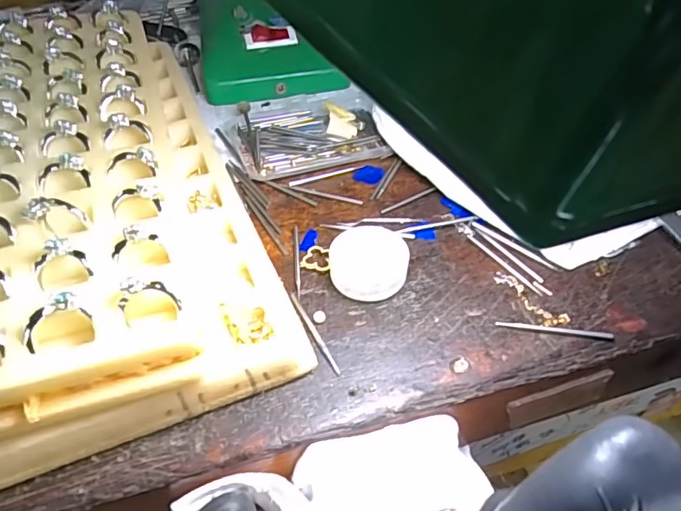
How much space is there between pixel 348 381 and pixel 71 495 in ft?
0.31

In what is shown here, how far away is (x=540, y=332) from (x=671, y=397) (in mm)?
140

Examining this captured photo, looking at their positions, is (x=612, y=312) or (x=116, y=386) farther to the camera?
(x=612, y=312)

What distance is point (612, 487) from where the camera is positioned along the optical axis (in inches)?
3.56

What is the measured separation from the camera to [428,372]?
19.4cm

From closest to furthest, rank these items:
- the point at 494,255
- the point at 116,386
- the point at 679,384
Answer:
the point at 116,386, the point at 494,255, the point at 679,384

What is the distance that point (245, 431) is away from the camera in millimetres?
180

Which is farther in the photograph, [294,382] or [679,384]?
[679,384]

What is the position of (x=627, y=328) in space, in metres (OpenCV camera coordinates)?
(0.113, 0.029, 0.206)

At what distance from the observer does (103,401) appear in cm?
16.4

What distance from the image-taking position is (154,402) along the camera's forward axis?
172 mm

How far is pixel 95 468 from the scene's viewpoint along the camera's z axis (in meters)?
0.17

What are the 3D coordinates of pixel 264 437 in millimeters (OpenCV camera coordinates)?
(-25, 60, 178)

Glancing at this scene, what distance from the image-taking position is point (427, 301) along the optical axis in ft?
0.71

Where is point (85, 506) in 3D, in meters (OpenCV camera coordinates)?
(-0.078, 0.077, 0.166)

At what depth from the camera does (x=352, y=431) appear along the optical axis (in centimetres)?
18.1

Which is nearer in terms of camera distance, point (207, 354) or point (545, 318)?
point (207, 354)

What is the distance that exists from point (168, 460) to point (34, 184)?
0.394 feet

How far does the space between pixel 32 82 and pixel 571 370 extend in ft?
0.91

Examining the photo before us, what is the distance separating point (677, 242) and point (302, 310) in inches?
6.69

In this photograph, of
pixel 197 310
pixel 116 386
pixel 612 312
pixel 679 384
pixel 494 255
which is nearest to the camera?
pixel 116 386

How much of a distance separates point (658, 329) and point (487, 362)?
7.2 cm

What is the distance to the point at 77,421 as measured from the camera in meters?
0.16
